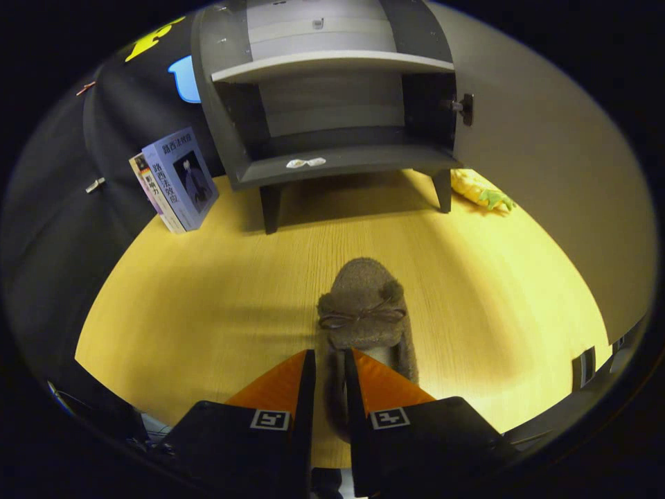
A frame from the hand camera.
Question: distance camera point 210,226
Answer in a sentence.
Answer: Relative to the camera, point 210,226 sits at a depth of 43.7cm.

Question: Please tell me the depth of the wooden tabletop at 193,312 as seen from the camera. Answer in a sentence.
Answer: The depth of the wooden tabletop at 193,312 is 27.6cm.

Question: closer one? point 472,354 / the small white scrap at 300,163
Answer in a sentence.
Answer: In the comparison between point 472,354 and the small white scrap at 300,163, the closer to the camera is point 472,354.

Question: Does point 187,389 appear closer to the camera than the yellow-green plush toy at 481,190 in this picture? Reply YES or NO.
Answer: YES

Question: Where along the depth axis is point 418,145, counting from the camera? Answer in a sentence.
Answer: The distance from the camera to point 418,145 is 34.7cm.

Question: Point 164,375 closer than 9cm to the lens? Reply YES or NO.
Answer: NO

